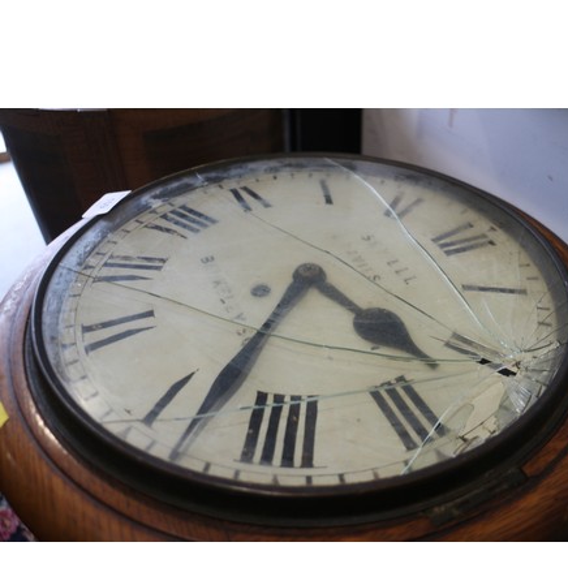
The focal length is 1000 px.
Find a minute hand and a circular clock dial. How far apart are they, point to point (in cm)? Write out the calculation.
Minute hand: at (245, 357), depth ≈ 53.6 cm
Circular clock dial: at (306, 325), depth ≈ 56.2 cm
Offset across the image ≈ 3.7 cm
Depth offset = 56.2 - 53.6 = 2.6 cm
Straight-line distance = √(offset across the image² + depth offset²) = √(3.7² + 2.6²) = 4.5 cm
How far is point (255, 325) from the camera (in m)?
0.560
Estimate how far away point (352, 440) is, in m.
0.490
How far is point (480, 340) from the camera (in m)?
0.545
